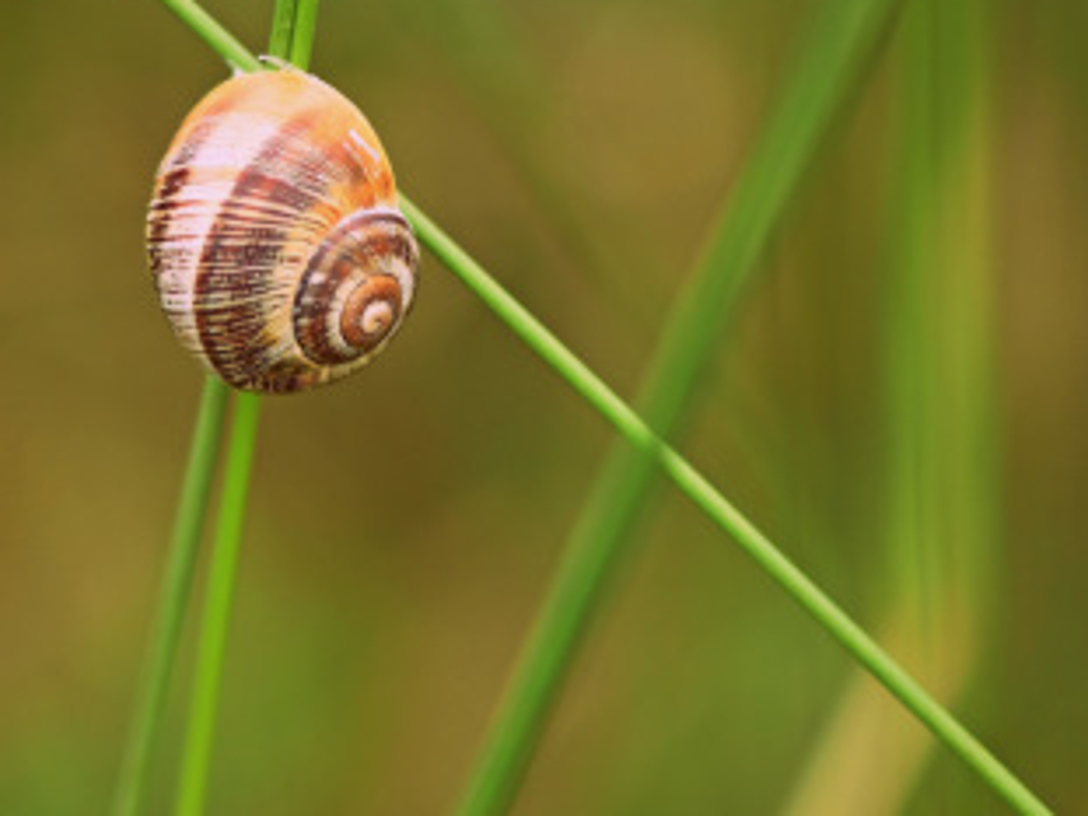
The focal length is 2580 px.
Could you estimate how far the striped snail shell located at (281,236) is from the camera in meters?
0.157
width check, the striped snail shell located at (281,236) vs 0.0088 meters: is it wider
Yes
